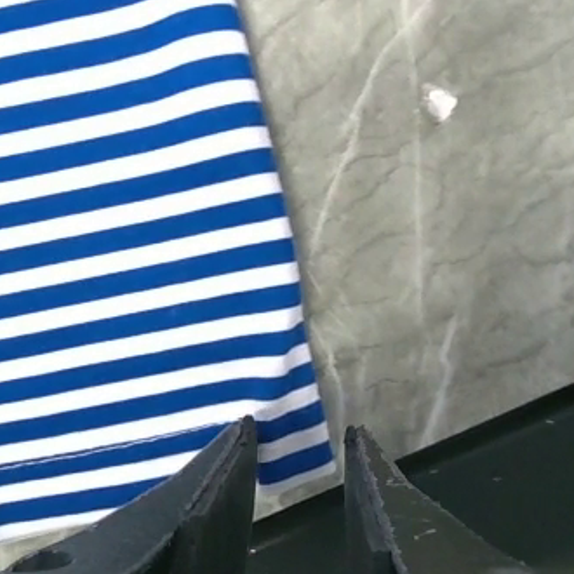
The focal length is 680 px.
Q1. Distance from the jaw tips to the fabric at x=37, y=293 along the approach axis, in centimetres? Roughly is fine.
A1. Still 3 cm.

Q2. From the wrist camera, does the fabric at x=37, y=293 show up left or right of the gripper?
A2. It's left for the fabric at x=37, y=293.

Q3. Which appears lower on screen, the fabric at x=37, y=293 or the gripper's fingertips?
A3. In the picture, the gripper's fingertips appear lower than the fabric at x=37, y=293.

